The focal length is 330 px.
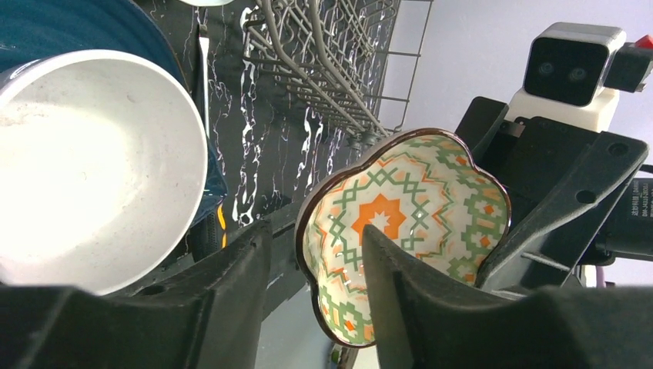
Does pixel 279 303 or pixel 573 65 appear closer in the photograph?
pixel 573 65

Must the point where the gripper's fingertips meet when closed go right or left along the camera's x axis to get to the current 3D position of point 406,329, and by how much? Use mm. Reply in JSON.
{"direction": "right", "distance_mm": 20}

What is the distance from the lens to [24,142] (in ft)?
0.487

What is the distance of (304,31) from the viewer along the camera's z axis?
0.367m

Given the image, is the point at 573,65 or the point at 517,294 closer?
the point at 517,294

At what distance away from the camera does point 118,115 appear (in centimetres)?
18.1

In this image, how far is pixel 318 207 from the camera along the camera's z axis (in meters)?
0.141

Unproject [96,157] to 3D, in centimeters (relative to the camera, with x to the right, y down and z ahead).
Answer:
(-12.3, -1.6, 18.0)

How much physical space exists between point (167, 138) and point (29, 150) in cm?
6.2

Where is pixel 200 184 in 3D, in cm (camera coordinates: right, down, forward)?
(-7.2, -0.2, 19.8)

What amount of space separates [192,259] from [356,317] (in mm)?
200

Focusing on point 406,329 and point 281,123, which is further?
point 281,123

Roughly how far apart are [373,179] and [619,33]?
0.568 ft

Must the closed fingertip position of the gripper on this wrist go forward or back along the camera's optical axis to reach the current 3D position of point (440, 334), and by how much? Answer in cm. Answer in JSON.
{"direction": "back", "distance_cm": 9.8}

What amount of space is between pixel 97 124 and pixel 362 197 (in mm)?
145

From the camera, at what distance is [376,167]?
148mm

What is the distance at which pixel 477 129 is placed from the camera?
0.215 m

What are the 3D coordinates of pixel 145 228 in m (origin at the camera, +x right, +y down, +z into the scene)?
(-0.099, 0.023, 0.188)

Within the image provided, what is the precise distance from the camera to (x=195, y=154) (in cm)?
19.3

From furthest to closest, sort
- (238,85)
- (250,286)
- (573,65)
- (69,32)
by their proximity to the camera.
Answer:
(238,85), (573,65), (69,32), (250,286)

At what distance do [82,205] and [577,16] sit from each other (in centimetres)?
82.6

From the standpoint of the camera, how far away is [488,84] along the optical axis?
0.698 m

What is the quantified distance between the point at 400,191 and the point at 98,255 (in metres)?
0.156

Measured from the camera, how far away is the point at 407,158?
14.6cm

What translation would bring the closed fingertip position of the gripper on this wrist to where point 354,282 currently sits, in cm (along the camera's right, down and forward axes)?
(1.8, 2.7, 0.7)

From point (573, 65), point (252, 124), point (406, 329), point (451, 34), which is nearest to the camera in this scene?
point (406, 329)

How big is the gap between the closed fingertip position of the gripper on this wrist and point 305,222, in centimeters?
1.5
